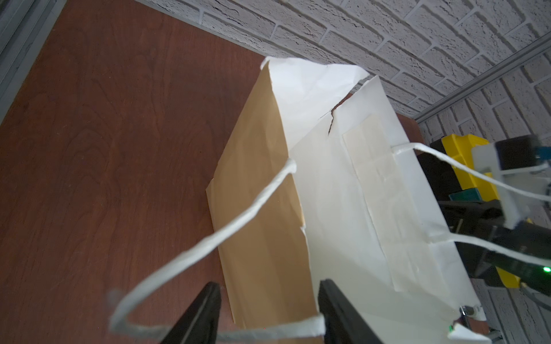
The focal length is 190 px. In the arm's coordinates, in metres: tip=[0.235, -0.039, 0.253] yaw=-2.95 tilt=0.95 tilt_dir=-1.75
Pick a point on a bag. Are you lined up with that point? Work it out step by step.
Bag: pixel (385, 221)
Spot straight below the gripper: (201, 268)
Offset right in the image ≈ 0.135 m
Offset up in the image ≈ 0.042 m
Image right, in the arm's axes = (cos(yaw), sin(yaw)) = (cos(-2.95), sin(-2.95)) = (-0.982, -0.190)
Image up, in the arm's axes = (-sin(yaw), cos(yaw)) = (0.190, -0.982)
Move = offset right · image right + offset up · image up = 0.135 · (-0.982, -0.190) + 0.042 · (0.190, -0.982) = (-0.125, -0.067) m
New position = tip + move = (0.235, -0.039) + (-0.125, -0.067) = (0.110, -0.106) m
Length of the move = √((-0.125)² + (-0.067)²) = 0.142 m
Lined up (within 0.02 m)? 0.142 ≥ 0.02, so no
